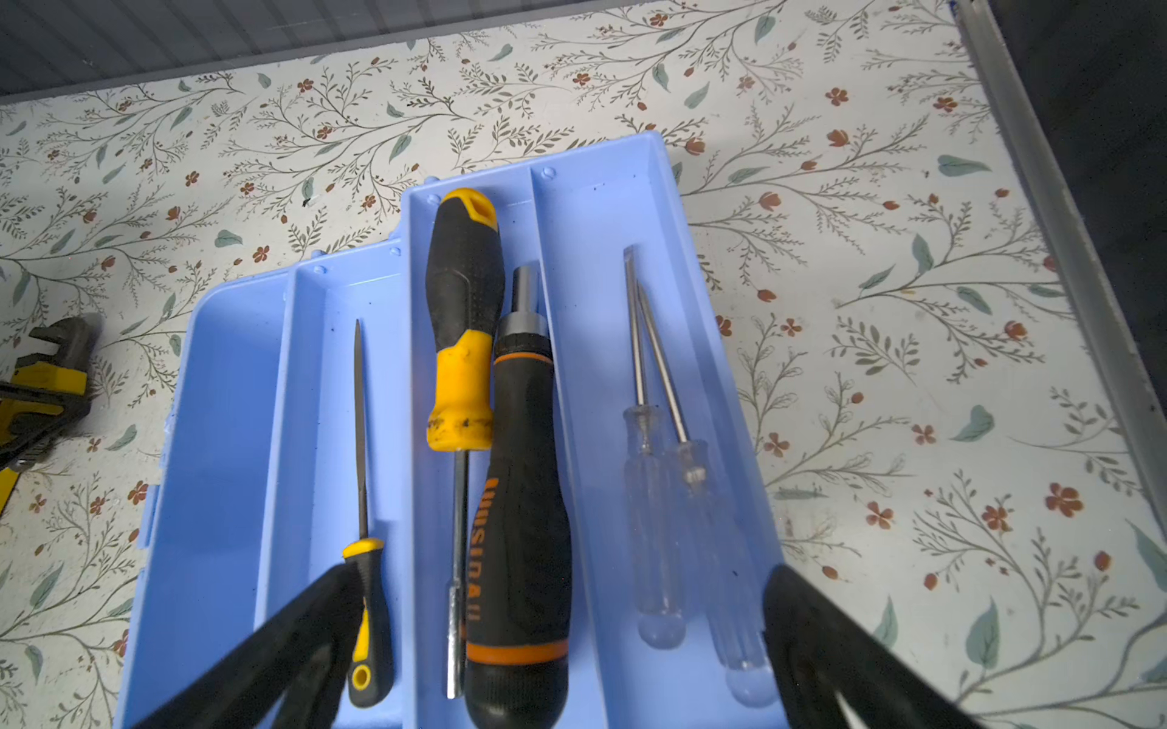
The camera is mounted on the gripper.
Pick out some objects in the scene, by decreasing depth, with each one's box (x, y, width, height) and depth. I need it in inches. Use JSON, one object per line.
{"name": "blue plastic tray", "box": [115, 134, 671, 595], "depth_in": 11.3}
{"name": "yellow black screwdriver", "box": [343, 320, 51, 388], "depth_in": 6.6}
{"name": "yellow black screwdriver", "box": [425, 188, 80, 511], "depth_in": 6.4}
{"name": "clear handle screwdriver", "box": [624, 247, 62, 402], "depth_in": 5.6}
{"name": "clear handle screwdriver", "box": [637, 283, 140, 424], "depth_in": 5.3}

